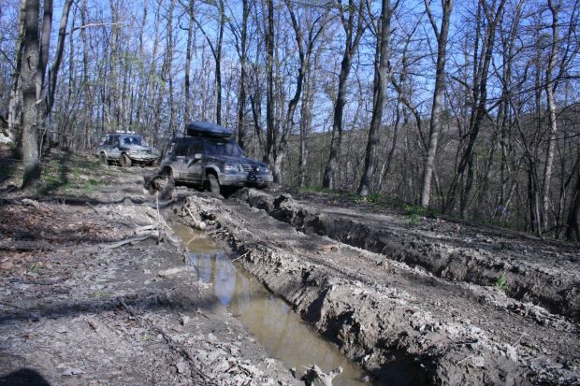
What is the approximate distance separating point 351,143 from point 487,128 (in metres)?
23.4

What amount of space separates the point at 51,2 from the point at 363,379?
43.0 ft

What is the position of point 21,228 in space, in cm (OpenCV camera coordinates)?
(-393, 52, 599)

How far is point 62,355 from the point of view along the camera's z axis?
309cm

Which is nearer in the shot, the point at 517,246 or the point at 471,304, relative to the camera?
the point at 471,304

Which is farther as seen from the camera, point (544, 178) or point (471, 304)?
point (544, 178)

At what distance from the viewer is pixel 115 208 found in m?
8.74

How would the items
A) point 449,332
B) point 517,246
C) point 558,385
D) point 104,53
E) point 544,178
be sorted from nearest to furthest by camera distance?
point 558,385 → point 449,332 → point 517,246 → point 544,178 → point 104,53

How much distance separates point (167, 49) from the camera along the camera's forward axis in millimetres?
32844

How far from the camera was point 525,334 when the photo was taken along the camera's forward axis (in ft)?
14.8

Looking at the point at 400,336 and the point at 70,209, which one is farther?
the point at 70,209

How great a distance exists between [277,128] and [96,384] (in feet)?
64.0

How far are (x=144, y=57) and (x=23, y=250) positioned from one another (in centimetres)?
3090

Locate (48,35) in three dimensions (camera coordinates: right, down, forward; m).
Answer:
(-7.54, -4.90, 12.75)

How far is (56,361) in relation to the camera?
2998mm

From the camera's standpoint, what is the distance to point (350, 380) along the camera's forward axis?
4.25 metres

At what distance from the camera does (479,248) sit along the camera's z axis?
23.9 ft

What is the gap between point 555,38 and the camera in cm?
1085

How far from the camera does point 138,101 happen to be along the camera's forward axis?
39250 millimetres

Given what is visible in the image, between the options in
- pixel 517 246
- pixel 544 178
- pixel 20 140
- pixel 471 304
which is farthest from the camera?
pixel 544 178

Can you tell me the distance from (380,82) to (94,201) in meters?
9.80

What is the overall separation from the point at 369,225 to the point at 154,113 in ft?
108

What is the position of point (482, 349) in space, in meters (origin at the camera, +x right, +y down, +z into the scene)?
(1.78, 1.45, 3.79)
